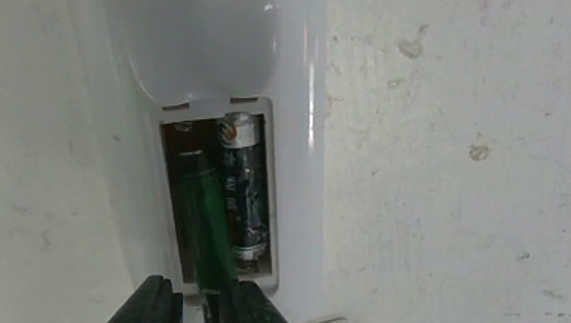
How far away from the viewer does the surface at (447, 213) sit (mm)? about 184 mm
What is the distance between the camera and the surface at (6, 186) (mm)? about 158 mm
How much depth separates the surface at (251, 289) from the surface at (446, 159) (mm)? about 42 mm
